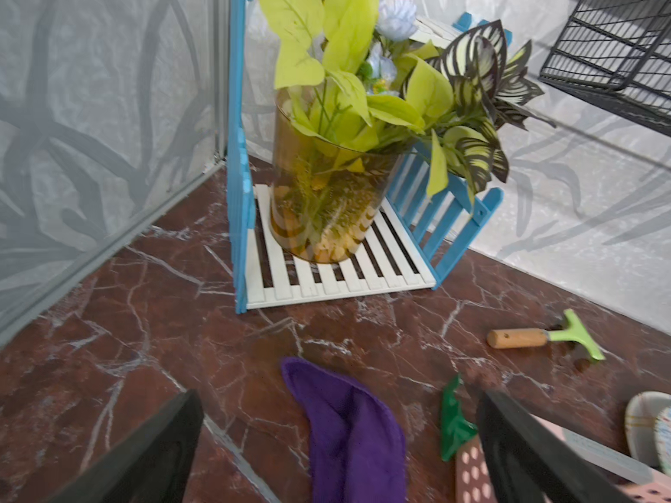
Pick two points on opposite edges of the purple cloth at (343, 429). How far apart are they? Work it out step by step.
Real size ≈ 7.9 cm
Opposite edges: (310, 438), (394, 418)
Size in pixels = √((394 - 310)² + (438 - 418)²) = 86 px
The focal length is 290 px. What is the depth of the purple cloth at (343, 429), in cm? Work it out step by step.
Depth = focal length × real size / size in pixels = 290 × 7.9 / 86 = 26.6 cm
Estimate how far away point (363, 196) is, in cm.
33.0
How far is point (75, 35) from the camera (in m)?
0.289
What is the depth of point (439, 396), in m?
0.334
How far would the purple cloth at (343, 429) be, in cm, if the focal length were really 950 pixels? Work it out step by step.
Depth = focal length × real size / size in pixels = 950 × 7.9 / 86 = 87.3 cm
